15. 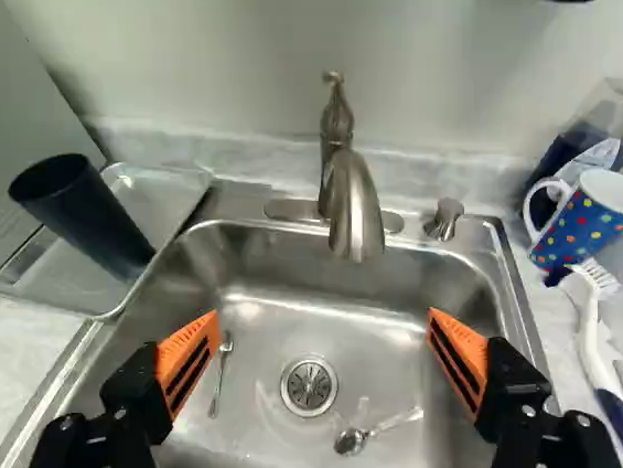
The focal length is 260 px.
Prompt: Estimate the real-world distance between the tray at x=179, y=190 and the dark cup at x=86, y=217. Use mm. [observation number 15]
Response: 240

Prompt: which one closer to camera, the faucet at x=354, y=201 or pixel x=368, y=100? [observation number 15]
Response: faucet at x=354, y=201

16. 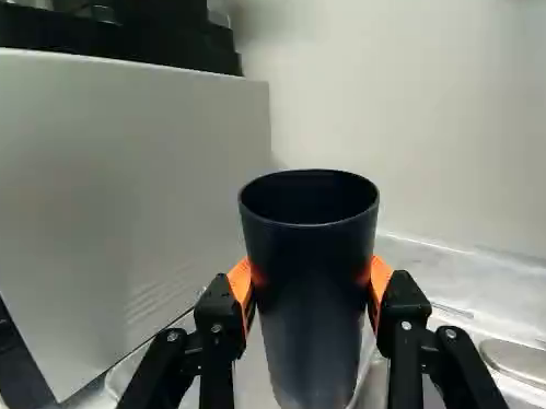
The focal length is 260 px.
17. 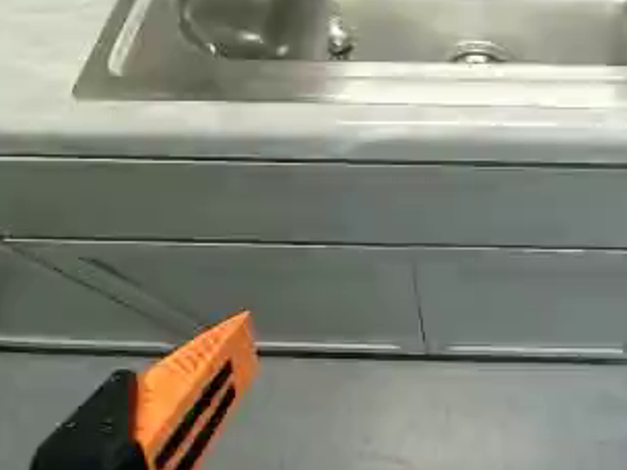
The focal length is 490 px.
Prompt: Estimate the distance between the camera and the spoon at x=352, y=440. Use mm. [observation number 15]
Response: 435

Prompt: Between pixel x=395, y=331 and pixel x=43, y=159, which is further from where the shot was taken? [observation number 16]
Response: pixel x=43, y=159

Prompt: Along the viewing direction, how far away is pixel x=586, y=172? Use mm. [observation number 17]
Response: 344

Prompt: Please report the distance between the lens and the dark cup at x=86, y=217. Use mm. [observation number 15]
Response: 330

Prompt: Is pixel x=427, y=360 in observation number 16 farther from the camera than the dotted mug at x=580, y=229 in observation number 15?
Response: No.

